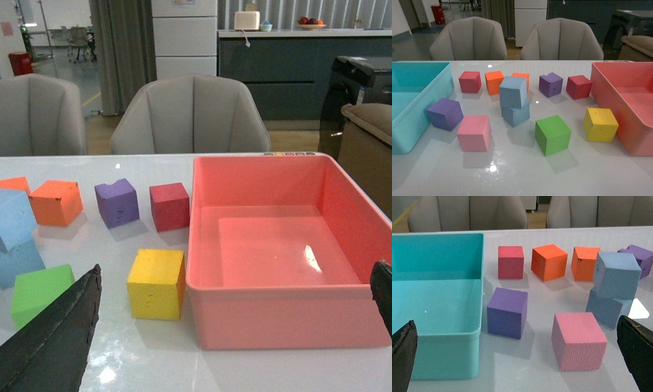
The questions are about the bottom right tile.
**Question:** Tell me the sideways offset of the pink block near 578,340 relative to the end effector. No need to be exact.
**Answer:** right: 12 centimeters

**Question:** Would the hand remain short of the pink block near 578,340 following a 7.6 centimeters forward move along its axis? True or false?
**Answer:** true

